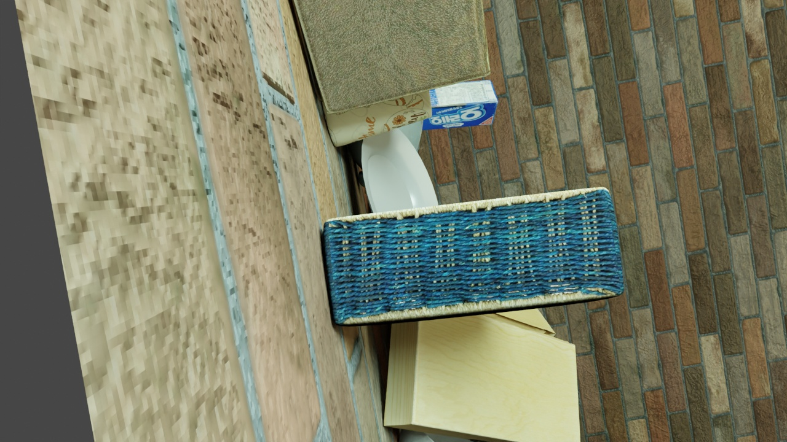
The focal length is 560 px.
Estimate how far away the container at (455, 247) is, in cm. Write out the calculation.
Edge pixels: (326, 274), (619, 240)
Actual size ~ 21.9 cm
Size in pixels = sqrt((619 - 326)**2 + (274 - 240)**2) = 295 px
Depth = focal length * actual size / size in pixels = 560 * 21.9 / 295 = 41.6 cm
